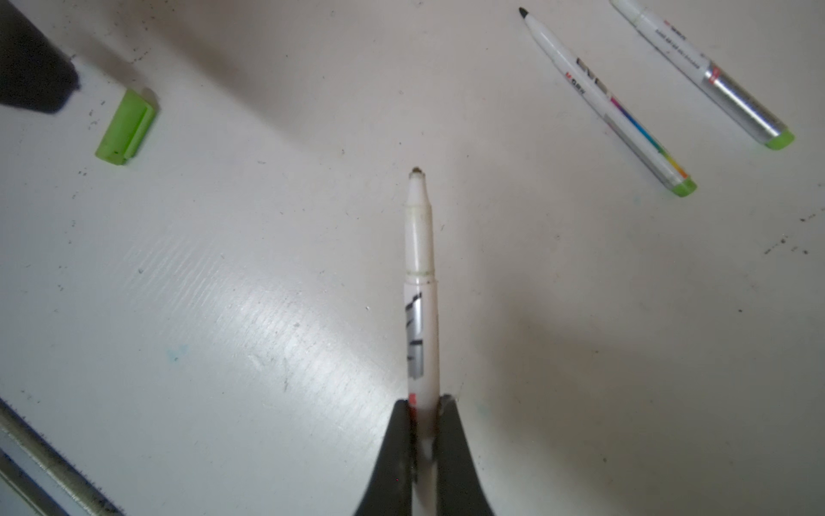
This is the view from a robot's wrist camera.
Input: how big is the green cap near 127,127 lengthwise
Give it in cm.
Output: About 4.0 cm.
